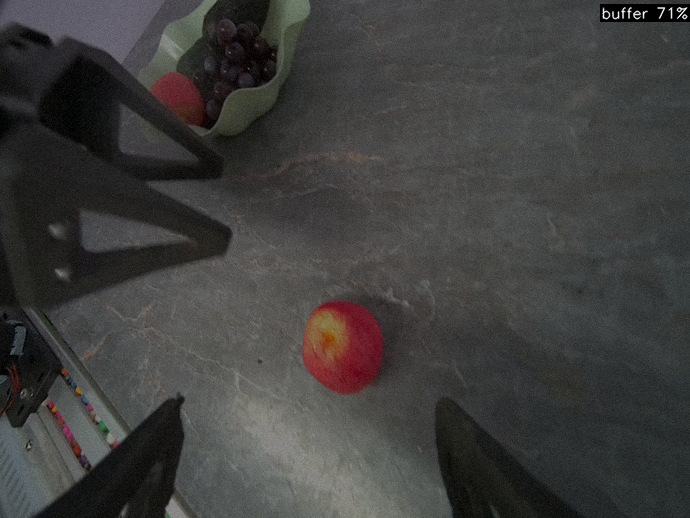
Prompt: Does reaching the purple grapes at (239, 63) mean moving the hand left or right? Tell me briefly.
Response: It's left for the purple grapes at (239, 63).

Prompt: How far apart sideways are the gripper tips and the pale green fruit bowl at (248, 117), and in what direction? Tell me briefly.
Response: Estimate: 60 mm to the left.

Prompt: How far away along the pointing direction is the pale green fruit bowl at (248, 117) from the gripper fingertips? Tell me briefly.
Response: 279 mm along the approach axis.

